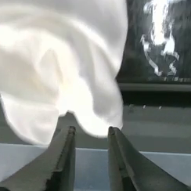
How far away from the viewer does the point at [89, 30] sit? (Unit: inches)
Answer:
5.6
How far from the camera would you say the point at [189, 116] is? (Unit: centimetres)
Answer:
25.6
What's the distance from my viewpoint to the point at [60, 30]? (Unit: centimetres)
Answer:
14.0
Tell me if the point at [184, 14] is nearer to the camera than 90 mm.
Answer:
no
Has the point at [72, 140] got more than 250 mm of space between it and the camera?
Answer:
no
